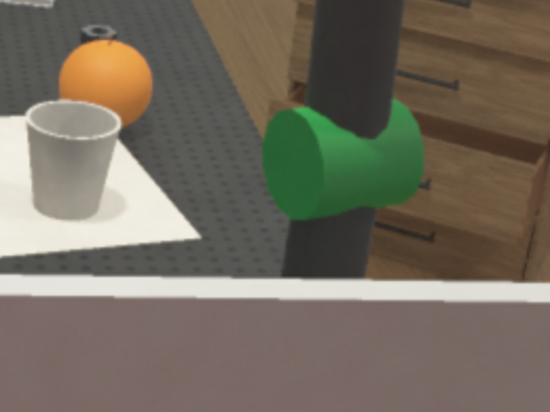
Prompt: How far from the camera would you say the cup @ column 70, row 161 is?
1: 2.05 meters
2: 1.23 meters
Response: 2: 1.23 meters

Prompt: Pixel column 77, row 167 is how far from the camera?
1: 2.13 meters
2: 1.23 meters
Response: 2: 1.23 meters

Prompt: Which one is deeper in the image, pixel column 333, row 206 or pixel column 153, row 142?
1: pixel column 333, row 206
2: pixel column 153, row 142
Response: 2: pixel column 153, row 142

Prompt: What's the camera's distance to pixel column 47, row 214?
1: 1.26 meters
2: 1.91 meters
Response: 1: 1.26 meters

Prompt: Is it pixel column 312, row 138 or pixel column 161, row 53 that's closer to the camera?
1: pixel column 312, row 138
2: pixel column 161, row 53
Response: 1: pixel column 312, row 138

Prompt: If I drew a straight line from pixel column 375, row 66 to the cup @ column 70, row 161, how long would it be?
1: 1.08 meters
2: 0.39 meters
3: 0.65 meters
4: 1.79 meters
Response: 2: 0.39 meters

